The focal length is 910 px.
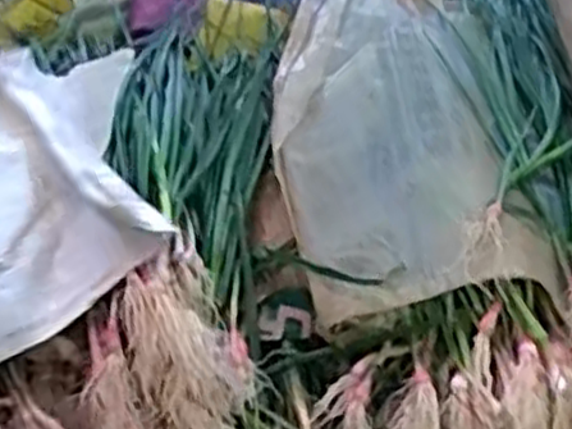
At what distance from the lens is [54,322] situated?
712mm

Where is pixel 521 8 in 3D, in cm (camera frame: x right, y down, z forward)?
(28.8, -25.2, 110.2)

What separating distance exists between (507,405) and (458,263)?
10.9 centimetres

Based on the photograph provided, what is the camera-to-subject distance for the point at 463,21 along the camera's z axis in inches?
40.35

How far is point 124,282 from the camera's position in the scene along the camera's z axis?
2.374 feet

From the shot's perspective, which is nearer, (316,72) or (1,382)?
(1,382)

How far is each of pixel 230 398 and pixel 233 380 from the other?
0.048ft

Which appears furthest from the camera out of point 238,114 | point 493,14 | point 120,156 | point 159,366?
point 493,14

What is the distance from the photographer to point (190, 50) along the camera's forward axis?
3.616 feet

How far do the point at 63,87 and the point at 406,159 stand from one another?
1.346 ft

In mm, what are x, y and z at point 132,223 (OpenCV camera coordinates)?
(-125, 7, 746)

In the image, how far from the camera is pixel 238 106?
0.928 meters

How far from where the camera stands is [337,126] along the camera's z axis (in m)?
0.841

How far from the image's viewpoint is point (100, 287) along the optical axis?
72.5 centimetres

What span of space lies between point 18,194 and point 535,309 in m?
0.434

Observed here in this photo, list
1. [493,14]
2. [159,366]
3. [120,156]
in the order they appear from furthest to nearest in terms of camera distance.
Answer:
[493,14], [120,156], [159,366]

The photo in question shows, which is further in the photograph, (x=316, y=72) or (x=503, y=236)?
(x=316, y=72)

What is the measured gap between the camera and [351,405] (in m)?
0.696

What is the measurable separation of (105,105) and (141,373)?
311mm

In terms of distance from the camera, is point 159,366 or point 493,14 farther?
point 493,14

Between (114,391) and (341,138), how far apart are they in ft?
0.975

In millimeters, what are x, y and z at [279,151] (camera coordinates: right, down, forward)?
(-6, -58, 840)

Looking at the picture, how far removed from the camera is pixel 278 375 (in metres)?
0.752
